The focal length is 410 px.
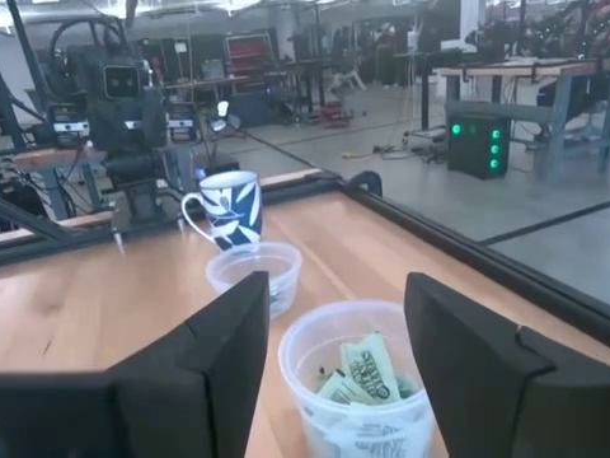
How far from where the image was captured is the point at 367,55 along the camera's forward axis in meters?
4.630

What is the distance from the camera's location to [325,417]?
0.742 feet

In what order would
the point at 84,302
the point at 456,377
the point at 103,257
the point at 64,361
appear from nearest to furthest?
the point at 456,377
the point at 64,361
the point at 84,302
the point at 103,257

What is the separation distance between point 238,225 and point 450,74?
12.305 ft

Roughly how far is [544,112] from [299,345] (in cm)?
339.3

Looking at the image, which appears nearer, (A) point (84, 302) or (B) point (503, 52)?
(A) point (84, 302)

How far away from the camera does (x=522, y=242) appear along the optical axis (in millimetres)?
2311

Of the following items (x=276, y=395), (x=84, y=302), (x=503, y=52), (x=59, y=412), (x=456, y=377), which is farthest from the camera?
(x=503, y=52)

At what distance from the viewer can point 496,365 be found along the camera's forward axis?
69mm

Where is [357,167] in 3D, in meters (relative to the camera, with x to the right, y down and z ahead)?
(0.507, -0.594, 3.985)

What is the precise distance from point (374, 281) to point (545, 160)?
3.311 m

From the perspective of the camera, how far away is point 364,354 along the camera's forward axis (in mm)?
286

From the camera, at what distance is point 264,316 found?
0.310 ft

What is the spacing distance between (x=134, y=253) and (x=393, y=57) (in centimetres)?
460.4

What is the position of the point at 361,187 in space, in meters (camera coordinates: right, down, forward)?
(0.105, -0.077, 0.771)

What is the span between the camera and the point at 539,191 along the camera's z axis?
297.8cm

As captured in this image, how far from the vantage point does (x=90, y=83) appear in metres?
0.555

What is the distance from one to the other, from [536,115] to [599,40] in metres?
0.667

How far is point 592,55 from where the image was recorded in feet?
9.777

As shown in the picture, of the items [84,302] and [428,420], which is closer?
[428,420]

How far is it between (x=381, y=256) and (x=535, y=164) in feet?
11.079

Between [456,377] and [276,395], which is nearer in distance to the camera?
[456,377]

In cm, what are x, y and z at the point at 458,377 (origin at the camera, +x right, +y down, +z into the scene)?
(3.1, 3.0, 8.3)
